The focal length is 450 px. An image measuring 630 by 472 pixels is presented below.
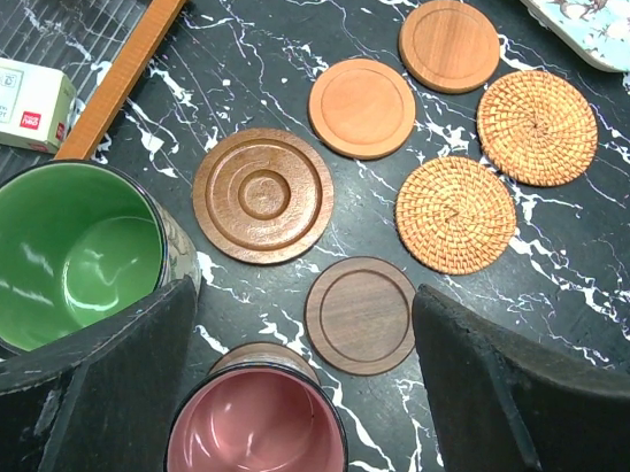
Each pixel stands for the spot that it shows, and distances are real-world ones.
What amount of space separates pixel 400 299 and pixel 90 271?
229 millimetres

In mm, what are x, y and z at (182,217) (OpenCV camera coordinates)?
(-104, -14, 352)

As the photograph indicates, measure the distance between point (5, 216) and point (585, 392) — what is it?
10.55 inches

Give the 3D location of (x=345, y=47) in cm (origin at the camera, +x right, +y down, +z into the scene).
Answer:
(2.7, -16.5, 39.4)

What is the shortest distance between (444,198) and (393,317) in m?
0.105

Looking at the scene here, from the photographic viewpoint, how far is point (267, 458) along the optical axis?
0.314m

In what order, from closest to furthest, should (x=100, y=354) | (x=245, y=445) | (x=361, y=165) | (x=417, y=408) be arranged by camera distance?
(x=100, y=354) < (x=245, y=445) < (x=417, y=408) < (x=361, y=165)

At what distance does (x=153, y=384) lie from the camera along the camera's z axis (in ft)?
0.364

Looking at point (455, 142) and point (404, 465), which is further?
point (455, 142)

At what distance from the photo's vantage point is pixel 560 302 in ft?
1.192

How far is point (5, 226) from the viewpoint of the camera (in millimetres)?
237

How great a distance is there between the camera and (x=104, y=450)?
0.085 m

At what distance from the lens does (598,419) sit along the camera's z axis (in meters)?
0.053

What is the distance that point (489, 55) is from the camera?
0.395 metres

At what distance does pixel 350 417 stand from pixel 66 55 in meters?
0.371

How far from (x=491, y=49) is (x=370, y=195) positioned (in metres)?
0.174

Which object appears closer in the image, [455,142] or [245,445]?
[245,445]

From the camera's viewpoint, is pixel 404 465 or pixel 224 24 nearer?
pixel 404 465

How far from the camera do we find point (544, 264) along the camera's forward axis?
36.9 cm

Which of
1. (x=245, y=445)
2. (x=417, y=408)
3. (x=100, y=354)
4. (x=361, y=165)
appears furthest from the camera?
(x=361, y=165)

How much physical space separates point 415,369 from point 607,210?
215 mm

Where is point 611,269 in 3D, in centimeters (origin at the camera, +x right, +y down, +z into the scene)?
(24.4, 2.8, 37.3)

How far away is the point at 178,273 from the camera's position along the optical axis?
252 mm
